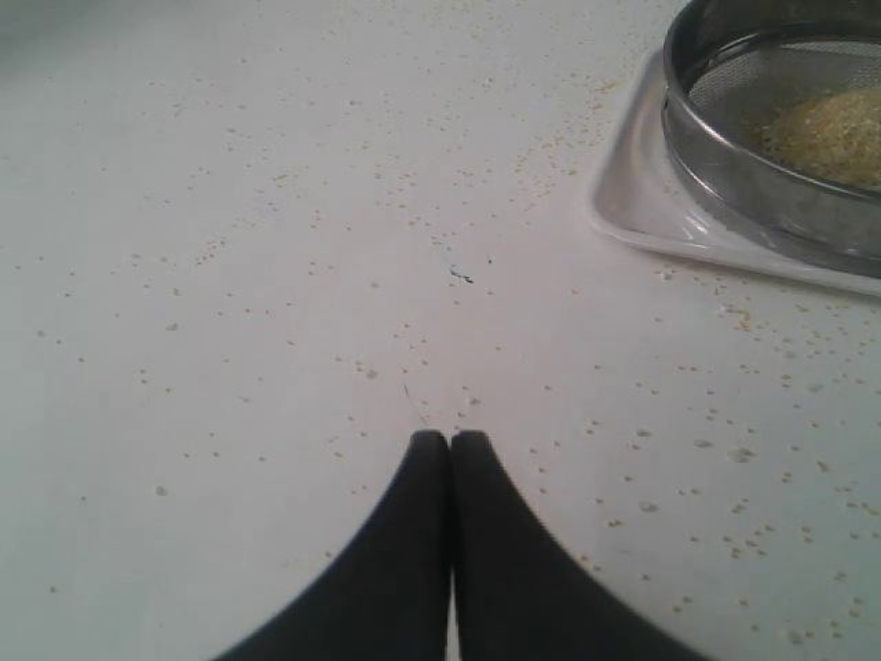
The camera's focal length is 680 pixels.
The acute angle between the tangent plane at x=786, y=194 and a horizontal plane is 72°.
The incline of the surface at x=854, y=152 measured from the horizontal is 10°.
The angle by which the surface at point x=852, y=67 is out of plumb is 88°.
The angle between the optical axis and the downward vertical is 41°.
